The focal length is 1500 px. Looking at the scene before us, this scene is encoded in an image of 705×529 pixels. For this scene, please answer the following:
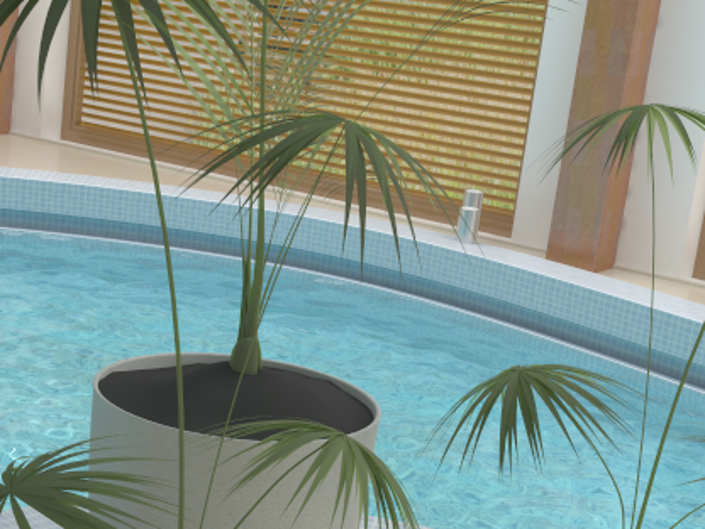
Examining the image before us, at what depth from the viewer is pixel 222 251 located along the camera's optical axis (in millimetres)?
9348

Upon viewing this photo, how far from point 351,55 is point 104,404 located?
7.37 metres

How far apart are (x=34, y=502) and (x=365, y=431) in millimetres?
1027

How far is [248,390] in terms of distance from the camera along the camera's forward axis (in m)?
3.30

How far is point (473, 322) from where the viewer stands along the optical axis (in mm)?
8351

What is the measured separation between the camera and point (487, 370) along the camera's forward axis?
24.3 feet

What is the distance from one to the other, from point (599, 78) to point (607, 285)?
1267 mm

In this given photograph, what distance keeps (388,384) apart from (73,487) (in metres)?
4.57

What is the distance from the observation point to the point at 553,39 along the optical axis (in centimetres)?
908

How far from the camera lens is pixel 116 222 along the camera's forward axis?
9387 mm

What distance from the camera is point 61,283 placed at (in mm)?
8050

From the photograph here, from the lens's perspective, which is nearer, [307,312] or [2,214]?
[307,312]

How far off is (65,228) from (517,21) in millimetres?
3125

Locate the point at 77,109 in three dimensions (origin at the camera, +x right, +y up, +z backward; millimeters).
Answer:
(-2116, 1196, -11472)

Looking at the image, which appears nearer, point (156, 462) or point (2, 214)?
point (156, 462)

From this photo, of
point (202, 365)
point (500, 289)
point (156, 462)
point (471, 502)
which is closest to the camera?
point (156, 462)

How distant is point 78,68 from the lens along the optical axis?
11.4 metres

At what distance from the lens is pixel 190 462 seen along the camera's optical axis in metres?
3.12

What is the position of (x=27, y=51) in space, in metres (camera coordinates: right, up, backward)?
(-2.47, 1.63, -11.35)

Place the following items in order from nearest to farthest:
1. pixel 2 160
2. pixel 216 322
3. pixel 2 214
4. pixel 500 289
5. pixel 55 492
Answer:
pixel 55 492 → pixel 216 322 → pixel 500 289 → pixel 2 214 → pixel 2 160

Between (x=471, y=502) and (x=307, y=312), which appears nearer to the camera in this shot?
(x=471, y=502)

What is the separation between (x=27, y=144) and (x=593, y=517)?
6.69 m

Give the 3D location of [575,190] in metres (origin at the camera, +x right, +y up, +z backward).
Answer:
(1.25, 0.41, -8.78)
